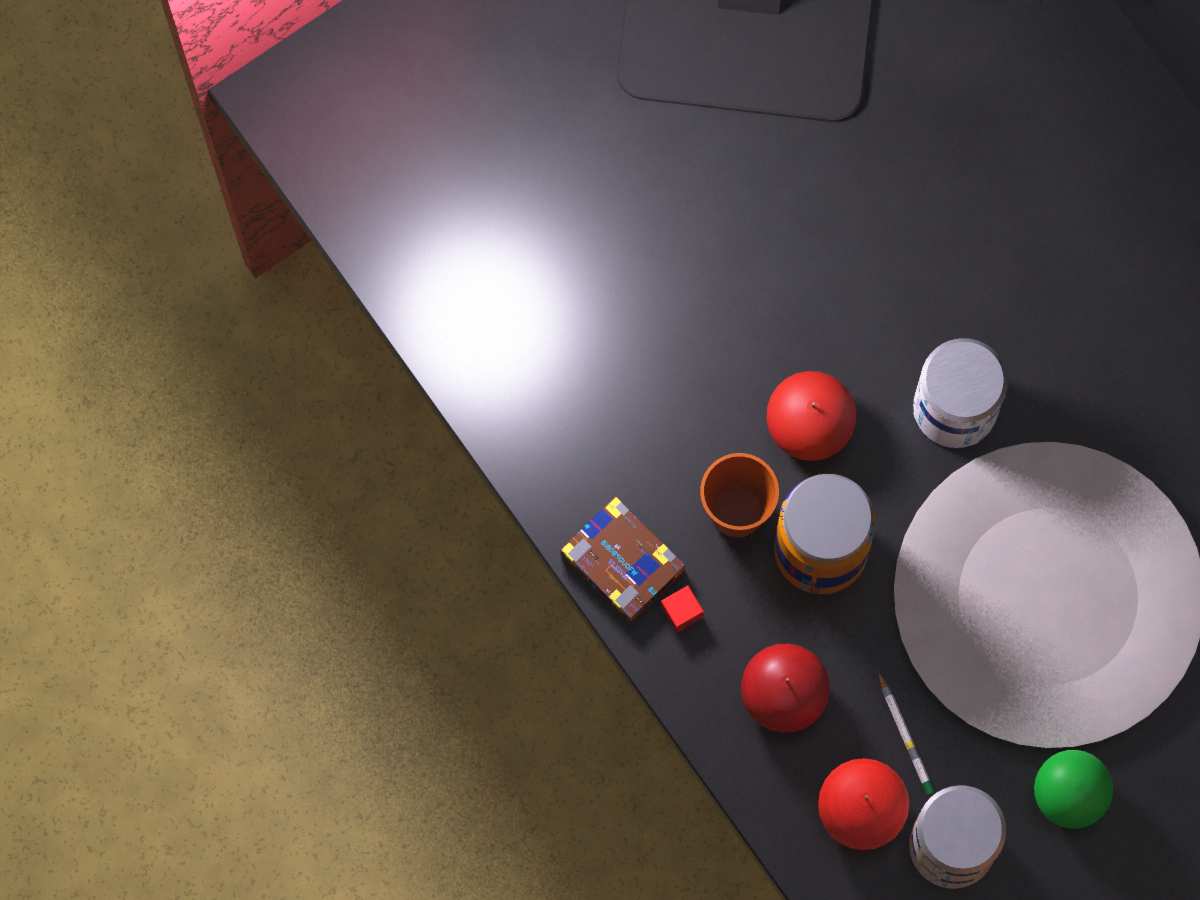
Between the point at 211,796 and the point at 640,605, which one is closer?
the point at 640,605

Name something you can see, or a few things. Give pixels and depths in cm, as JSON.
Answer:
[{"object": "cube", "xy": [682, 609], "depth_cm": 375.6}, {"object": "can", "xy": [960, 393], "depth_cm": 371.1}]

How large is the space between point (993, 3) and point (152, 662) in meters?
1.191

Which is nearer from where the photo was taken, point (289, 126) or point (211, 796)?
point (289, 126)

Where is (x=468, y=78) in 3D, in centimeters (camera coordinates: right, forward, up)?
(-11.7, 388.9, 33.1)

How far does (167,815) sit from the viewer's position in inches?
172.52

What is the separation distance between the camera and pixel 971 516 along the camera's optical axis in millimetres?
3791

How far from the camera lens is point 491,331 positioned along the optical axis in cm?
383.8

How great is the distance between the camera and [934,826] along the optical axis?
11.911 ft

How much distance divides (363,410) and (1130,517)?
98.6 cm

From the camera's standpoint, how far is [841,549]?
3653mm

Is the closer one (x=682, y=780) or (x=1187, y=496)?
(x=1187, y=496)

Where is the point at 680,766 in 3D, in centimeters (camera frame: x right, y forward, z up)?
(8.1, 439.1, -31.9)

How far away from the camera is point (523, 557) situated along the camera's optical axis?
443.8cm

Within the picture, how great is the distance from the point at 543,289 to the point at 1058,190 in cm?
46.5

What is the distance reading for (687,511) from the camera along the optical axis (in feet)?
12.474

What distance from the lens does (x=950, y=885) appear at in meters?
3.705

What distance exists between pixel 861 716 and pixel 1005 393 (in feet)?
1.005
